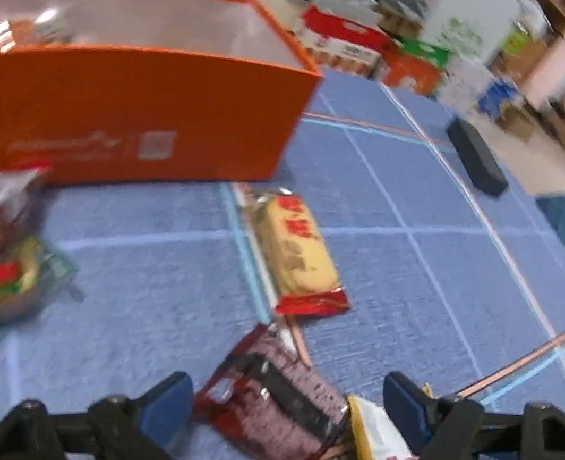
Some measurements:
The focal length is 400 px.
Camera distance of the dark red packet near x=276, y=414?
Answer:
17.2 cm.
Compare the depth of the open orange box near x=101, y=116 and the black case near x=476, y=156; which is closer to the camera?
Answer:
The open orange box.
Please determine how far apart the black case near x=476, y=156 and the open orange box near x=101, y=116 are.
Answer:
48.6 cm.
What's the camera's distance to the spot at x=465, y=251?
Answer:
38.2 cm.
